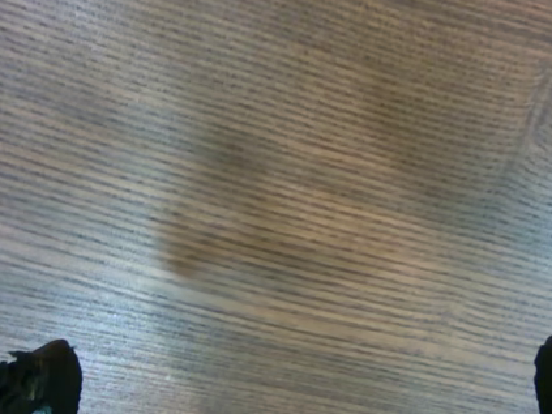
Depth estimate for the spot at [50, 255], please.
131 mm.

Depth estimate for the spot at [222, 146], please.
120 mm.

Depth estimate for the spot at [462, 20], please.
107 mm.

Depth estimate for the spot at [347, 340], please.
134 mm.

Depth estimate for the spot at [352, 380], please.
138 mm.

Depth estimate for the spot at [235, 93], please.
116 mm.

